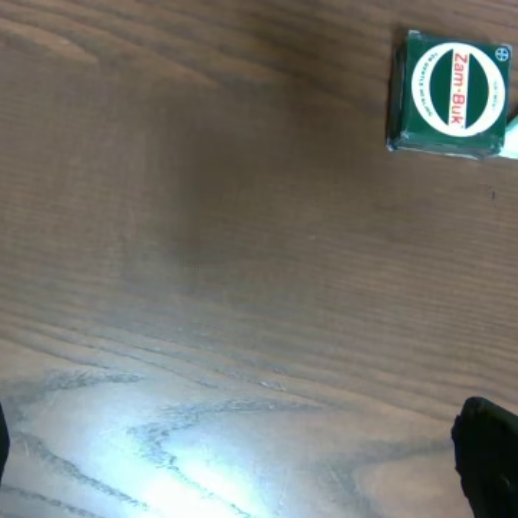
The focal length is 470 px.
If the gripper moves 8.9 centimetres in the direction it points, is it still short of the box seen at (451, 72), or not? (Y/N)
Y
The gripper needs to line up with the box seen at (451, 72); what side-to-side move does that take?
I'd say 12.7 centimetres right.
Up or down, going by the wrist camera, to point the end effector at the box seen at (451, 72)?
The gripper should go up.
